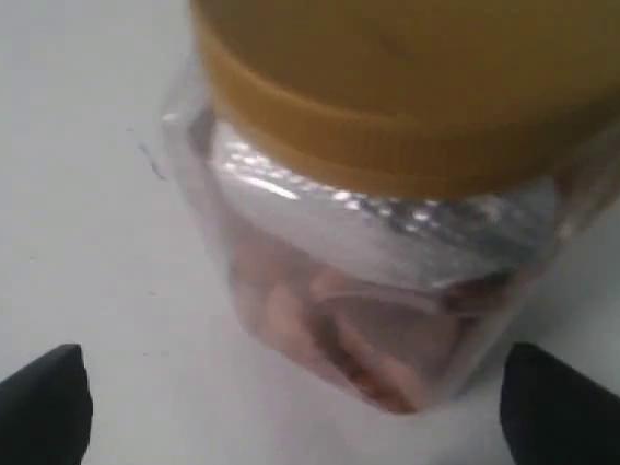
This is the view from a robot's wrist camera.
1. In the wrist camera image, what side-to-side and up-down translation aligns the tool tip with the round tan lid near <402, 99>?
A) 14 mm to the right / 64 mm down
B) 14 mm to the right / 64 mm up
B) 14 mm to the right / 64 mm up
